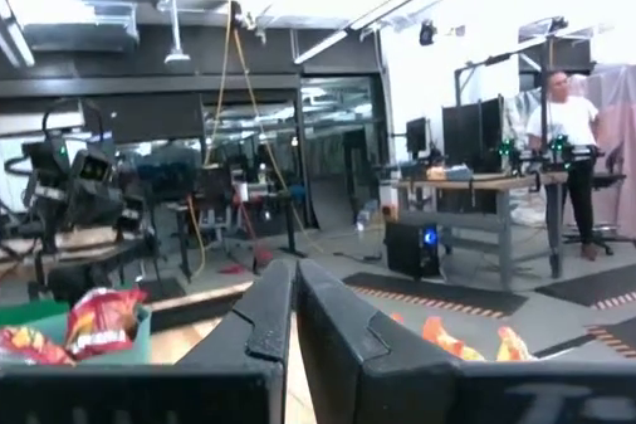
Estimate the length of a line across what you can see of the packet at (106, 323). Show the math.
Physical size: about 9.0 cm
Edges: (67, 322), (137, 325)
Apparent size = sqrt((137 - 67)^2 + (325 - 322)^2) = 70 px
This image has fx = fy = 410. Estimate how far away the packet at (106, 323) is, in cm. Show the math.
Depth = focal length * physical size / apparent size = 410 * 9.0 / 70 = 52.7 cm
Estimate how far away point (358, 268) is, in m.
3.934
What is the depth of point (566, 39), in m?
3.953
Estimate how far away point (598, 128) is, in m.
4.026
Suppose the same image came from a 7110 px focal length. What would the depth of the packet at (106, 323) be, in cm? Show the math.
Depth = focal length * physical size / apparent size = 7110 * 9.0 / 70 = 914.1 cm
